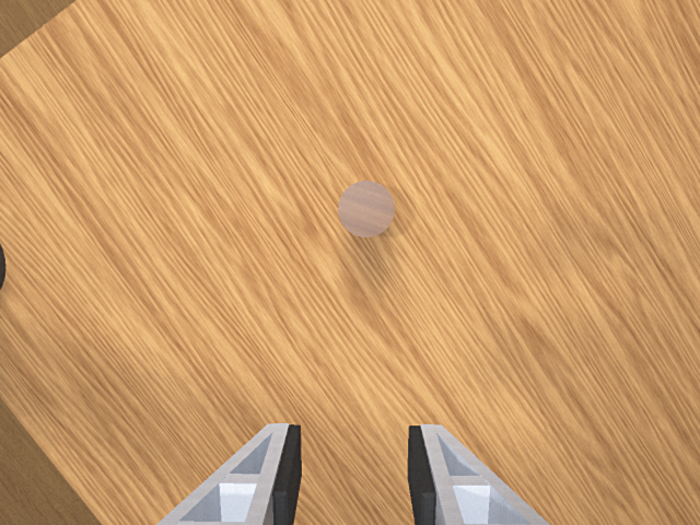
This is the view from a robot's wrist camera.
- How far is the cylinder at (366, 209) from where the picture was taken? Use cm.
- 35.1 centimetres.
- From this vantage point, how far off is the spot at pixel (73, 399)? Use cm.
- 45.3 centimetres.
- What's the distance from my viewpoint to the spot at pixel (106, 255)? Use cm.
- 43.3 centimetres.
